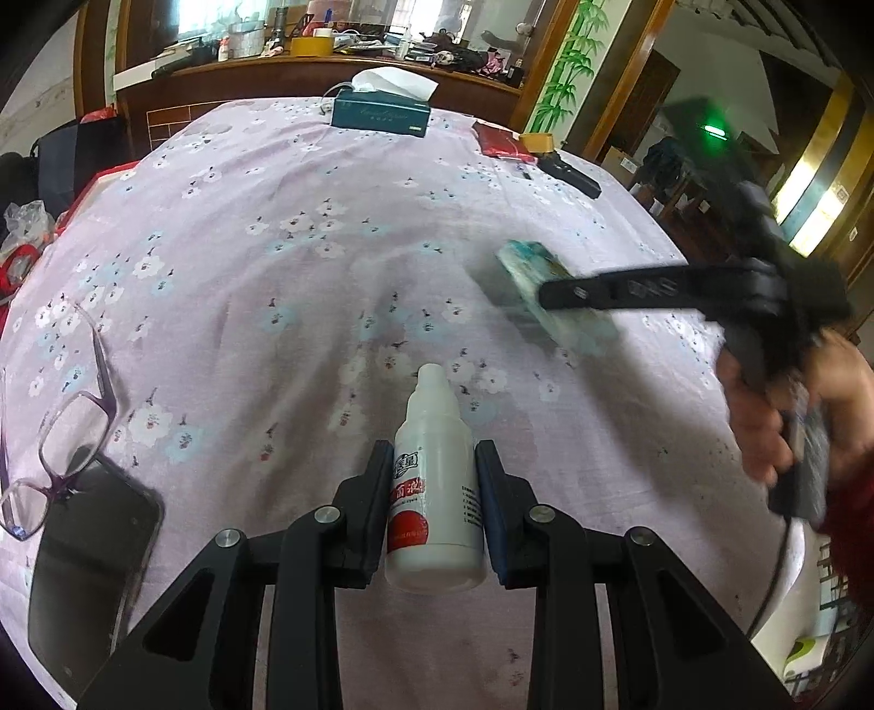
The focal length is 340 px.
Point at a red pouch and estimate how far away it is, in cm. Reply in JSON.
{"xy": [500, 140], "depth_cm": 46.7}
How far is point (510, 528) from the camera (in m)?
0.074
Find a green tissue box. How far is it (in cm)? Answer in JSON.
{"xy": [380, 111], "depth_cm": 38.6}
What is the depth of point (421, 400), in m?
0.129
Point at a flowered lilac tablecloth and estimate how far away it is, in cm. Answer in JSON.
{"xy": [305, 273], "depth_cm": 21.9}
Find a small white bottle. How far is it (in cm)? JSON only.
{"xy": [433, 491], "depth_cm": 9.2}
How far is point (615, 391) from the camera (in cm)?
23.1
